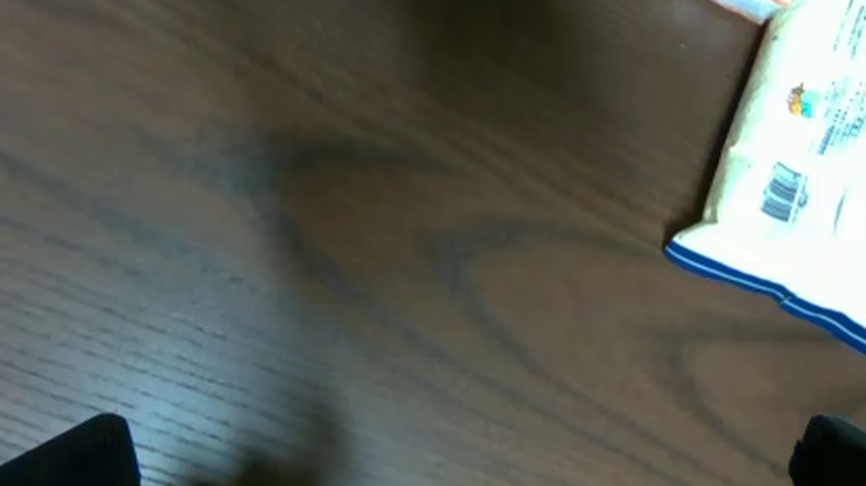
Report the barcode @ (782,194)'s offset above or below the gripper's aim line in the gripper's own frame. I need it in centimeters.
4.9 cm down
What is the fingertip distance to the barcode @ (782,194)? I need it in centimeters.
About 24.9 cm
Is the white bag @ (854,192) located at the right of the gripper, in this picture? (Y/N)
Y
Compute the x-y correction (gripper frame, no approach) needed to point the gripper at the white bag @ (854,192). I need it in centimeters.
17.3 cm right, 4.8 cm down
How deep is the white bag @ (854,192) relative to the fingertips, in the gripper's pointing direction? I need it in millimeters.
About 199 mm
